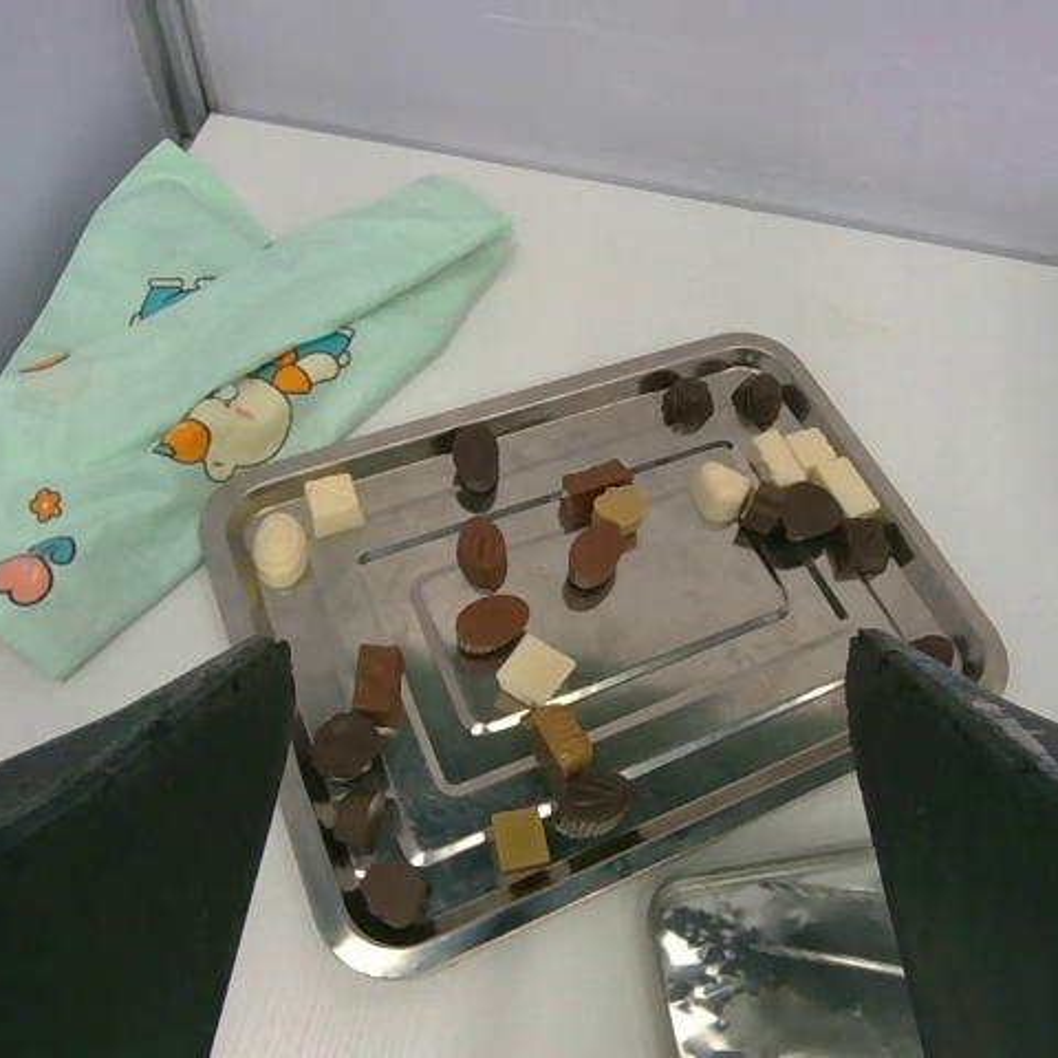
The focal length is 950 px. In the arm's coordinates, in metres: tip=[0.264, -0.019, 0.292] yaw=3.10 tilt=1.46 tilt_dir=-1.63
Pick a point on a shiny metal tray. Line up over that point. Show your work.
Shiny metal tray: at (704, 688)
Spot straight below the gripper: (512, 961)
Offset right in the image ≈ 0.088 m
Offset up in the image ≈ 0.121 m
Image right, in the arm's axes = (cos(yaw), sin(yaw)) = (cos(3.10), sin(3.10)) = (-0.999, 0.042)
Image up, in the arm's axes = (-sin(yaw), cos(yaw)) = (-0.042, -0.999)
Move = offset right × image right + offset up × image up = 0.088 × (-0.999, 0.042) + 0.121 × (-0.042, -0.999) = (-0.093, -0.117) m
New position = tip + move = (0.264, -0.019) + (-0.093, -0.117) = (0.171, -0.136) m
Distance to move = √((-0.093)² + (-0.117)²) = 0.149 m
Lined up before moving (within 0.02 m)? 0.149 ≥ 0.02, so no
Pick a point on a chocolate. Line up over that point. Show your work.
Chocolate: at (483, 541)
Spot straight below the gripper: (512, 961)
Offset right in the image ≈ -0.020 m
Offset up in the image ≈ 0.190 m
Image right, in the arm's axes = (cos(yaw), sin(yaw)) = (cos(3.10), sin(3.10)) = (-0.999, 0.042)
Image up, in the arm's axes = (-sin(yaw), cos(yaw)) = (-0.042, -0.999)
Move = offset right × image right + offset up × image up = -0.020 × (-0.999, 0.042) + 0.190 × (-0.042, -0.999) = (0.012, -0.191) m
New position = tip + move = (0.264, -0.019) + (0.012, -0.191) = (0.276, -0.210) m
Distance to move = √(0.012² + (-0.191)²) = 0.191 m
Lined up before moving (within 0.02 m)? 0.191 ≥ 0.02, so no
